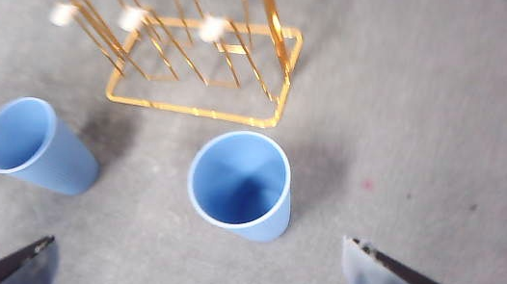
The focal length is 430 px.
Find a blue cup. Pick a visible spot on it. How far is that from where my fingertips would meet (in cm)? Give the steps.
Where the fingertips would meet: pixel (209, 248), depth ≈ 13.4 cm
Blue cup: pixel (27, 143), depth ≈ 49.1 cm
Forward = object depth - fingertip depth = 49.1 - 13.4 = 35.7 cm
Right of the fingertips ≈ -20.6 cm
Down from the fingertips ≈ -4.9 cm
Distance = √(forward² + right² + down²) = √(35.7² + (-20.6)² + (-4.9)²) = 41.5 cm
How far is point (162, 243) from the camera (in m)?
0.459
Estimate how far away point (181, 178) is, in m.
0.483
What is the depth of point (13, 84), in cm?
61.4
